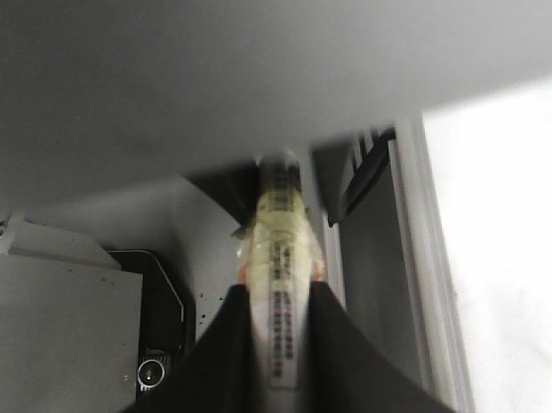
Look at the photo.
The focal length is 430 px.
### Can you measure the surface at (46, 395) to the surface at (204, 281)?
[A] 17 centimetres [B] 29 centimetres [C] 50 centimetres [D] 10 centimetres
[C] 50 centimetres

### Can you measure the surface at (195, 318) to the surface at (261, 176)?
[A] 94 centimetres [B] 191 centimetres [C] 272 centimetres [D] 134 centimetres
[A] 94 centimetres

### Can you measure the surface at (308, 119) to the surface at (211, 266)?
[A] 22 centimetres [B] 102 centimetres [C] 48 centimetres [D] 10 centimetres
[B] 102 centimetres

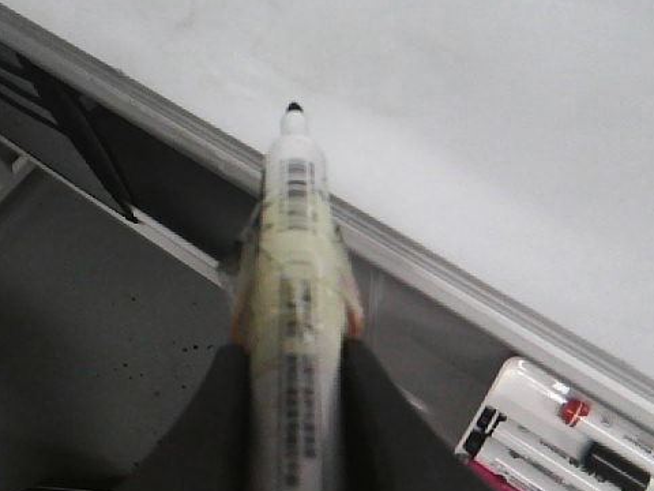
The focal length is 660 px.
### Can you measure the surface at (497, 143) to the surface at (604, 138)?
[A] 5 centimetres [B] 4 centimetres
[B] 4 centimetres

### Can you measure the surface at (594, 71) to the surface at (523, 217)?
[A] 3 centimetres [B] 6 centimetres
[B] 6 centimetres

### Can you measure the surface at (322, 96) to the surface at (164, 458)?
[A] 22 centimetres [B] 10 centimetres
[A] 22 centimetres

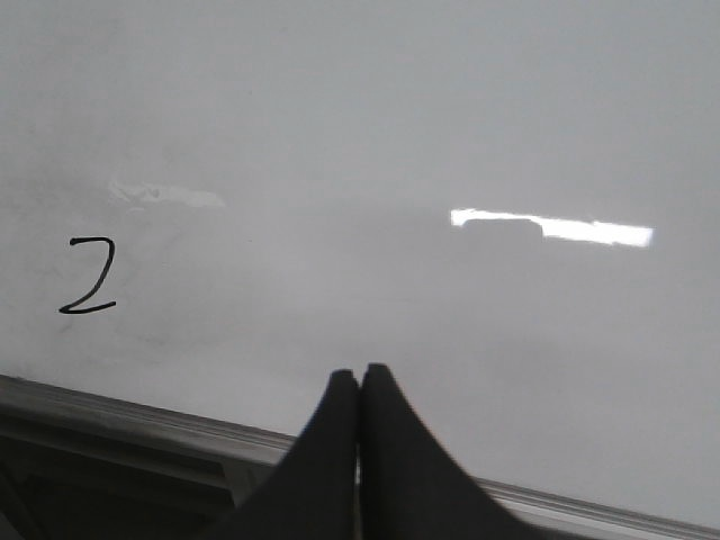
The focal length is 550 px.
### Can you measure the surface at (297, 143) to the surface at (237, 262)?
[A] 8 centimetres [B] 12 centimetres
[A] 8 centimetres

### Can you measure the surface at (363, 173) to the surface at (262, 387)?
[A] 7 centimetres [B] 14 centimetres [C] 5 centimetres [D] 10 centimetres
[B] 14 centimetres

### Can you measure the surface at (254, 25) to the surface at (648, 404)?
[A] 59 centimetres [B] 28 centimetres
[B] 28 centimetres

